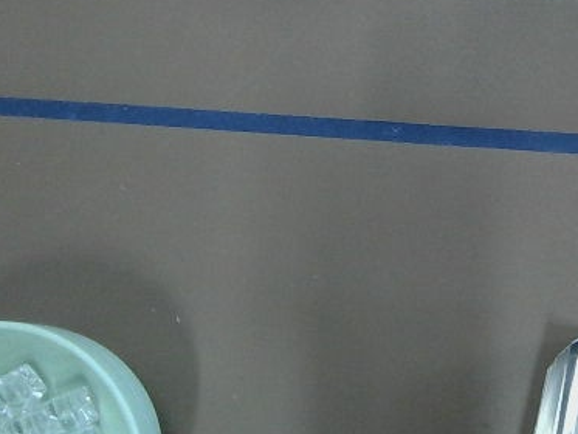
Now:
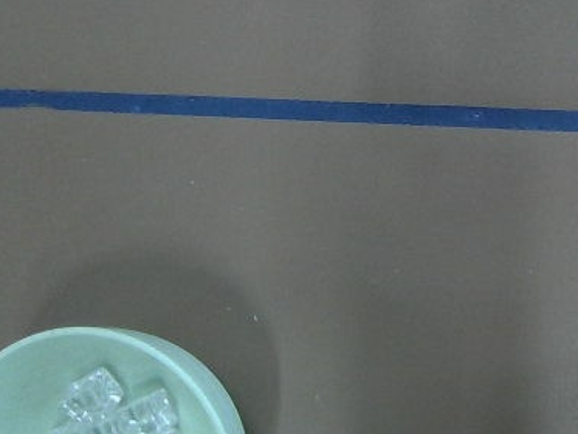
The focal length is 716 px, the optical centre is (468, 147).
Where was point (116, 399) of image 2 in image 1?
[39, 394]
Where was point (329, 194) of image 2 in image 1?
[253, 201]
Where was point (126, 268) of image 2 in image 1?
[54, 269]
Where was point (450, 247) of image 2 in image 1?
[366, 254]
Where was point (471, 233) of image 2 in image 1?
[387, 241]
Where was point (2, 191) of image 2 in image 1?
out of view
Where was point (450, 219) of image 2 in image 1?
[367, 227]
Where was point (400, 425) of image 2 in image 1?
[313, 424]
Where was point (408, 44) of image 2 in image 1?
[333, 61]
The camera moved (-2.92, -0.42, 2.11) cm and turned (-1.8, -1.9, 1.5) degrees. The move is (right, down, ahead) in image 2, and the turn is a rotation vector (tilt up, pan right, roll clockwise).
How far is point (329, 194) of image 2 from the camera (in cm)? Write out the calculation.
In image 1: (253, 201)
Lens distortion: small
With the camera's turn undone = (253, 201) rotated by (1.8, 1.9, -1.5) degrees = (280, 183)
Parallax in x = 280 − 329 = -49 px
Pixels from centre = 280 − 468 = -188 px
Depth = (focal length × move right − pixels from centre × move ahead) ÷ parallax = (716 × (-2.92) − (-188) × 2.11) ÷ (-49) = (-2090.72 − (-396.68)) ÷ (-49) = -1694.04 ÷ (-49) = 34.6 cm
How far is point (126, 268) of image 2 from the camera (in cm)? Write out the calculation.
In image 1: (54, 269)
Lens distortion: small
With the camera's turn undone = (54, 269) rotated by (1.8, 1.9, -1.5) degrees = (90, 254)
Parallax in x = 90 − 126 = -36 px
Pixels from centre = 90 − 468 = -378 px
Depth = (focal length × move right − pixels from centre × move ahead) ÷ parallax = (716 × (-2.92) − (-378) × 2.11) ÷ (-36) = (-2090.72 − (-797.58)) ÷ (-36) = -1293.14 ÷ (-36) = 35.9 cm
